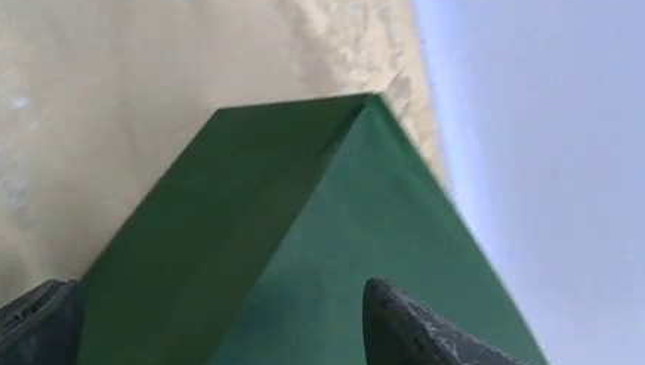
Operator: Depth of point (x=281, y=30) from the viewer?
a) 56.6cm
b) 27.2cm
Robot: b
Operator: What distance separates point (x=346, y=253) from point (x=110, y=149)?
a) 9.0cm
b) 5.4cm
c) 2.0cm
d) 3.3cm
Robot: a
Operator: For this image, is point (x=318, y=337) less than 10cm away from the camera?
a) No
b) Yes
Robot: a
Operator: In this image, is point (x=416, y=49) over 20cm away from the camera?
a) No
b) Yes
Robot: b
